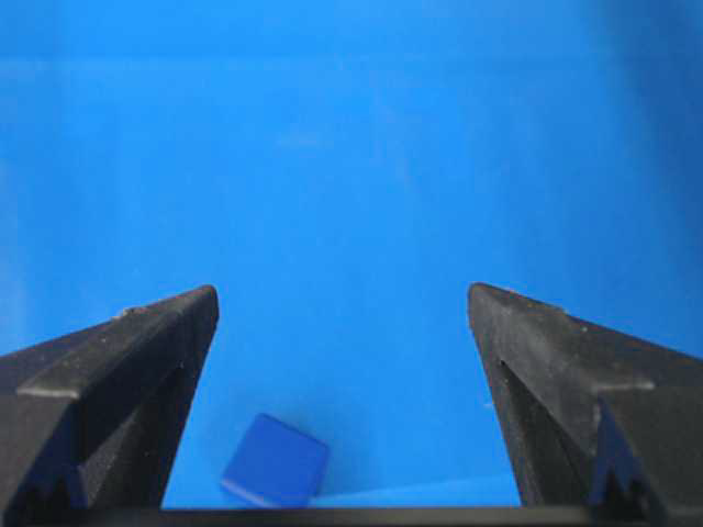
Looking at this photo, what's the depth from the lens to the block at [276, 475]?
Around 13.6 inches.

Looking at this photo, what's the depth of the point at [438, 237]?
Around 17.4 inches.

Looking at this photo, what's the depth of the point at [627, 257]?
Around 17.5 inches.

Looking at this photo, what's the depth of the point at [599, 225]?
Around 17.7 inches.

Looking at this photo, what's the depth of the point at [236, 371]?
Around 15.6 inches.

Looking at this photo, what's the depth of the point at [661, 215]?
Around 17.9 inches.

